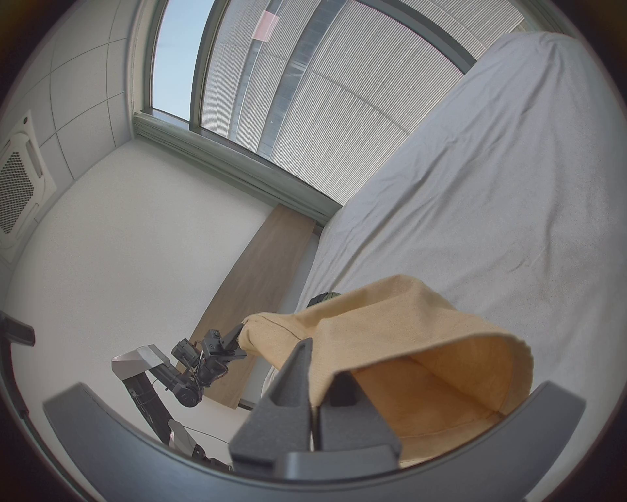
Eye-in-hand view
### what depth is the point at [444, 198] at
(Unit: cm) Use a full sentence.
The point at [444, 198] has a depth from the camera of 35.7 cm.

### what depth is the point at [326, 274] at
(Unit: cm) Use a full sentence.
The point at [326, 274] has a depth from the camera of 87.2 cm.

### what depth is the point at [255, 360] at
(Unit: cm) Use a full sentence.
The point at [255, 360] has a depth from the camera of 83.6 cm.

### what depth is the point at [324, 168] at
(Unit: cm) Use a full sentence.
The point at [324, 168] has a depth from the camera of 127.1 cm.

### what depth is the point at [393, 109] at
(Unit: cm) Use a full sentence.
The point at [393, 109] has a depth from the camera of 81.2 cm.

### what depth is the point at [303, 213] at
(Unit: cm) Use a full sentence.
The point at [303, 213] has a depth from the camera of 150.3 cm.

